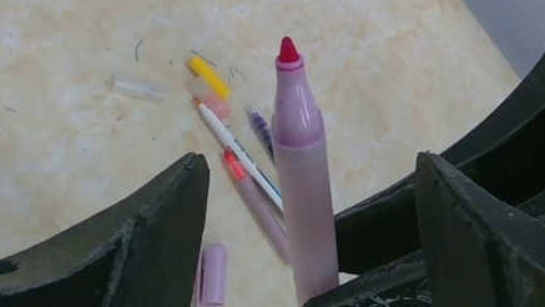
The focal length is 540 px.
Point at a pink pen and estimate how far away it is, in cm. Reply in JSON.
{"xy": [299, 141], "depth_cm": 13.8}
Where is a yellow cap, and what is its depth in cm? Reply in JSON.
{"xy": [201, 66], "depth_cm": 43.9}
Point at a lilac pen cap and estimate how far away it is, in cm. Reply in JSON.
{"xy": [215, 253], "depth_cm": 38.5}
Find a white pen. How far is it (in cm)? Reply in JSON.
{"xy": [226, 137], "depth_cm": 42.5}
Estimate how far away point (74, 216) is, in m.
0.352
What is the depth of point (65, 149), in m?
0.366
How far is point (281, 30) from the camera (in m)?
0.509
